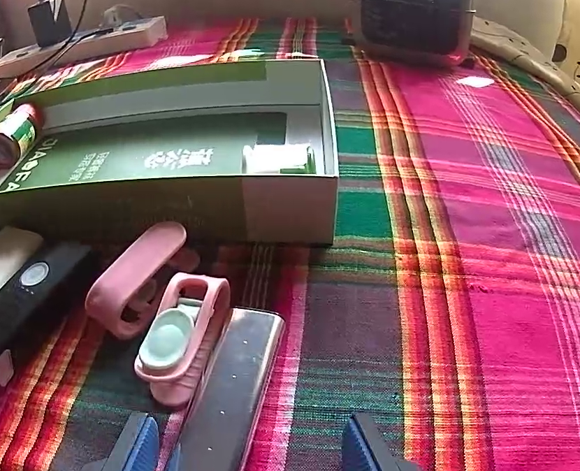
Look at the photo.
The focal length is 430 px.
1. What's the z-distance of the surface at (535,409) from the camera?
It's roughly 12.5 cm from the lens.
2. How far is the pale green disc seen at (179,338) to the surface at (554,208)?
approx 21.2 cm
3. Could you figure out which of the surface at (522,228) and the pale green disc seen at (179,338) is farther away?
That's the surface at (522,228).
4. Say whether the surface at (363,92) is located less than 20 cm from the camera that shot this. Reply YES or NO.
NO
